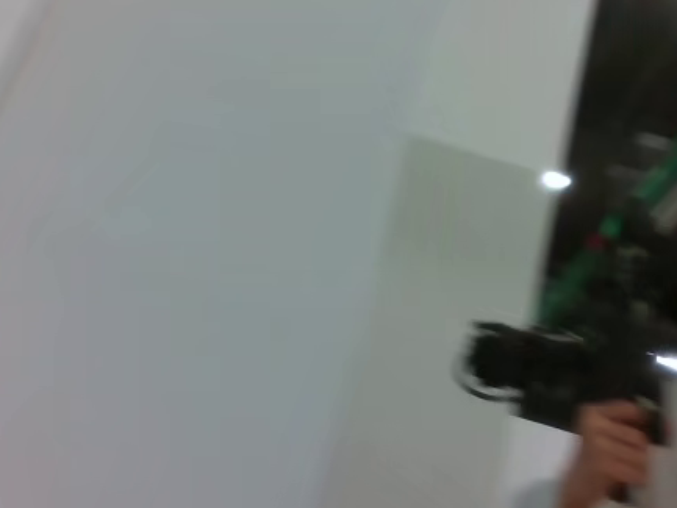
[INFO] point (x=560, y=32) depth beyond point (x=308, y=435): 1.30 m
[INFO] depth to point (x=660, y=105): 4.66 m
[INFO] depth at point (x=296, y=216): 0.95 m
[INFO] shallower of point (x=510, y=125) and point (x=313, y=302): point (x=313, y=302)
